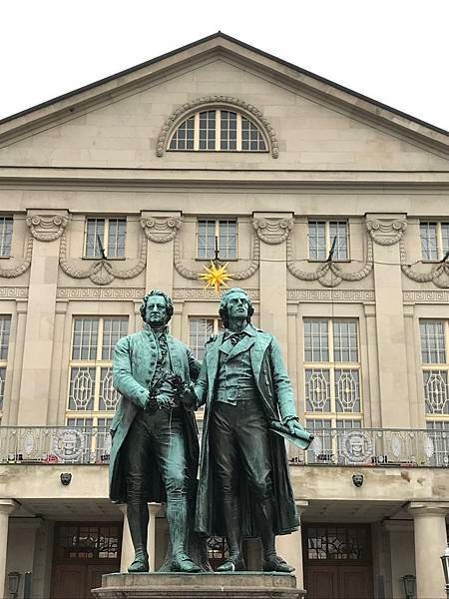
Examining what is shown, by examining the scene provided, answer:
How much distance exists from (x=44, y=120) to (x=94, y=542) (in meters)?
13.3

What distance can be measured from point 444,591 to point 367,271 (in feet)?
34.2

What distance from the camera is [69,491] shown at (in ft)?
71.2

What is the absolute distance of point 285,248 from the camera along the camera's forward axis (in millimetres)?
28203

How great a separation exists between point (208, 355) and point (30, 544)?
19.8 meters

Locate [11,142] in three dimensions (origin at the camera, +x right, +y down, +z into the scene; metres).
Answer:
(-6.83, -5.04, 29.30)

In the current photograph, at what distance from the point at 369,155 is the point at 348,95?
80.9 inches

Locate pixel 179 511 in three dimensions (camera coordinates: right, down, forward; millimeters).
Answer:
(-352, 1646, 7098)

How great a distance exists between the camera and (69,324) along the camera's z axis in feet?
90.0

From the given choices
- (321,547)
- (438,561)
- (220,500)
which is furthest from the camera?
(321,547)

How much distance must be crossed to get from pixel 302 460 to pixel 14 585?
861 cm

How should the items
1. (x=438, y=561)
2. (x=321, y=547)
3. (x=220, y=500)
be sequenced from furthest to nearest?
(x=321, y=547) > (x=438, y=561) > (x=220, y=500)

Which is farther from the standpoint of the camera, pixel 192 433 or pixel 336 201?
pixel 336 201

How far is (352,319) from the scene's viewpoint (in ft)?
90.8

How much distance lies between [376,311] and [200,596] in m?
21.5

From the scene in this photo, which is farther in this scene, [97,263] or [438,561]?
[97,263]

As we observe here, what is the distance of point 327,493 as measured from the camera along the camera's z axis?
2170 centimetres

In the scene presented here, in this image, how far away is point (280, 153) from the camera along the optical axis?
95.9 feet

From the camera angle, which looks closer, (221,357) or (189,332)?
(221,357)

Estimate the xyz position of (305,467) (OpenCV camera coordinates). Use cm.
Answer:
(195, 404, 2195)

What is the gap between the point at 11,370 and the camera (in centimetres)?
2681

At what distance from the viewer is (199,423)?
78.8 feet

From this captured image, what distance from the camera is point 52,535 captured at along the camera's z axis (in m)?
26.6
